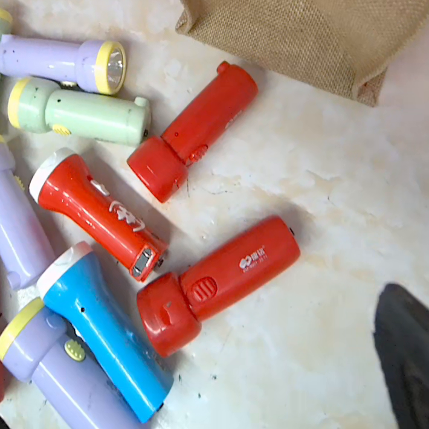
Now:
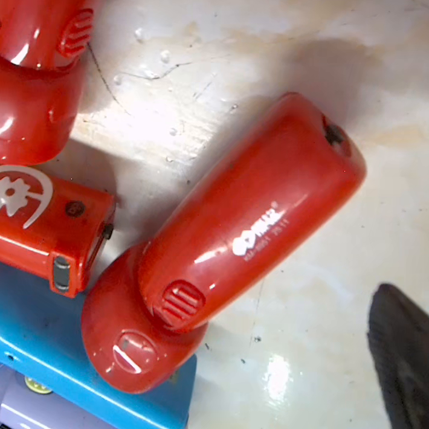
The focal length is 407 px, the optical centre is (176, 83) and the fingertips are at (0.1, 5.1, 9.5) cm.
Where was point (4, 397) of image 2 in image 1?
[45, 356]
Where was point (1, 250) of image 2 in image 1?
[108, 242]
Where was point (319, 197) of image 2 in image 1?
[283, 253]
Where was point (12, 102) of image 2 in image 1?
[167, 166]
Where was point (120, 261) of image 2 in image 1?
[167, 273]
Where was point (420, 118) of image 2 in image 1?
[324, 253]
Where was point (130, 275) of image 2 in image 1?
[175, 277]
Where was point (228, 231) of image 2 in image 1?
[238, 255]
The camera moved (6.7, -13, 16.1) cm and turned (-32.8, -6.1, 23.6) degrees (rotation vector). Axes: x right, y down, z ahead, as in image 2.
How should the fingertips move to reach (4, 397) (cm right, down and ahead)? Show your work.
Same point in image 1: (45, 356)
Lens distortion: small
Corrected for the turn = (45, 356) rotated by (32.8, 6.1, -23.6) degrees = (164, 108)
Disparity in y = 108 − 397 = -289 px
Pixels from centre = 108 − 83 = 25 px
Depth = (focal length × move down − pixels from centre × move ahead) / disparity = (407 × (-13) − 25 × 16.1) / (-289) = (-5291 − 402.5) / (-289) = -5693.5 / (-289) = 19.7 cm
Right of the camera ≈ -8.3 cm
Down from the camera ≈ 14.2 cm
From the fingertips = (right, down, depth) − fingertips = (-8.3, 14.2, 19.7) − (0.1, 5.1, 9.5) = (-8.4, 9.1, 10.2) cm
Between the fingers? no
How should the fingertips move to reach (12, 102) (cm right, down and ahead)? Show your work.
Same point in image 1: (167, 166)
Lens distortion: small
Corrected for the turn = (167, 166) rotated by (32.8, 6.1, -23.6) degrees = (196, -82)
Disparity in x = 196 − 12 = 184 px
Pixels from centre = 196 − 176 = 20 px
Depth = (focal length × move right − pixels from centre × move ahead) / disparity = (407 × 6.7 − 20 × 16.1) / 184 = (2726.9 − 322) / 184 = 2404.9 / 184 = 13.1 cm
Right of the camera = (x − centre x) × depth / focal length = (12 − 176) × 13.1 / 407 = -5.3 cm
Down from the camera = (y − centre y) × depth / focal length = (102 − 83) × 13.1 / 407 = 0.6 cm
From the fingertips = (right, down, depth) − fingertips = (-5.3, 0.6, 13.1) − (0.1, 5.1, 9.5) = (-5.4, -4.5, 3.6) cm
Between the fingers? no
